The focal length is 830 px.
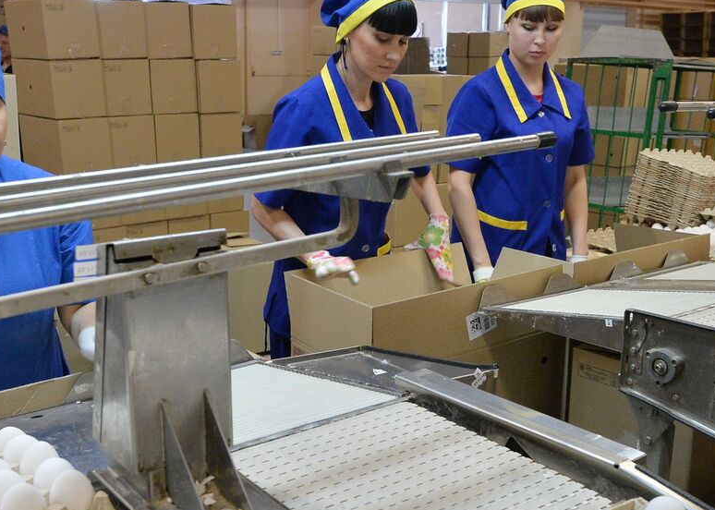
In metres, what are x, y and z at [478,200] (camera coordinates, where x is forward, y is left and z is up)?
(2.71, -0.39, 0.18)

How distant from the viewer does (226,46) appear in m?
4.78

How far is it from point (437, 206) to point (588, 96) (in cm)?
336

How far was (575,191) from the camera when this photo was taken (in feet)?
9.38

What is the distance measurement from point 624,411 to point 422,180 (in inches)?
32.6

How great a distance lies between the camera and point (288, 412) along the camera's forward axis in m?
1.23

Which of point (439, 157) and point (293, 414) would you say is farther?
point (293, 414)

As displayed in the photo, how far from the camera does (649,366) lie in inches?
68.2

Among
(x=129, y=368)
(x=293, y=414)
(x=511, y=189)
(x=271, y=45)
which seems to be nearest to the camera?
(x=129, y=368)

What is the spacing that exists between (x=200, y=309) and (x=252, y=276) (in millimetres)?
2682

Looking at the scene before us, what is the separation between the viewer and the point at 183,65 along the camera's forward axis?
466 cm

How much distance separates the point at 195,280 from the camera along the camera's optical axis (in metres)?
0.86

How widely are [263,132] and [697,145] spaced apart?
144 inches

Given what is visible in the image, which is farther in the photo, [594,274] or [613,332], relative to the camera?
[594,274]

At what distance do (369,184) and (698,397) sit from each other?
106 centimetres

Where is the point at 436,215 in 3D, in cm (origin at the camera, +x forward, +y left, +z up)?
(240, -23, 11)

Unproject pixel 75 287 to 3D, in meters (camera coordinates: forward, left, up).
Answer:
(0.74, 0.25, -0.03)

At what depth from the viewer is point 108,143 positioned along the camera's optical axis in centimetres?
447

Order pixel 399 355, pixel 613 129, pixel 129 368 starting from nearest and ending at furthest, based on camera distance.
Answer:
pixel 129 368, pixel 399 355, pixel 613 129

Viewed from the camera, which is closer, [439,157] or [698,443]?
[439,157]

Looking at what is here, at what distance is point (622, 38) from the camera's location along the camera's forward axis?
5689mm

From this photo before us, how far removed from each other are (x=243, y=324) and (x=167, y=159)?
1.70 metres

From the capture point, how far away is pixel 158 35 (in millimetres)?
4525
